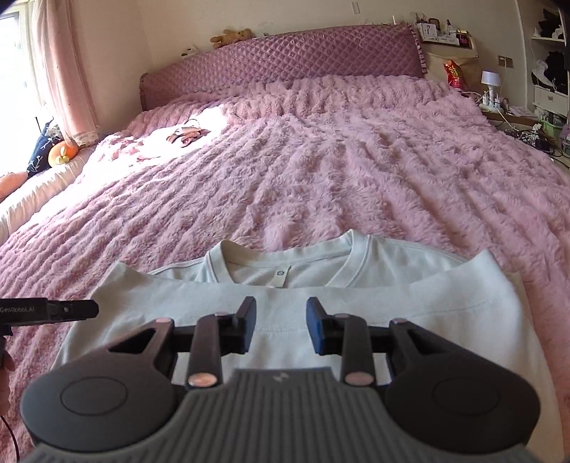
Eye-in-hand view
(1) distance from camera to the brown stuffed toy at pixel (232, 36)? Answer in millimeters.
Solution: 1548 mm
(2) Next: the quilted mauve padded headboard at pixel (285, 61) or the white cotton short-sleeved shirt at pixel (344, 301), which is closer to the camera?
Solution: the white cotton short-sleeved shirt
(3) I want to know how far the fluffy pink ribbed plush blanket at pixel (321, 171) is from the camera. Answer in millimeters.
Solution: 539 mm
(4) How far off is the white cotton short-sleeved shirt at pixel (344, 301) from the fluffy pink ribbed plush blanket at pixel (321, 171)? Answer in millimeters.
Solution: 354 mm
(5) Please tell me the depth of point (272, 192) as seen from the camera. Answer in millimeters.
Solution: 495 mm
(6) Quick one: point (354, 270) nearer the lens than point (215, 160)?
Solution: yes
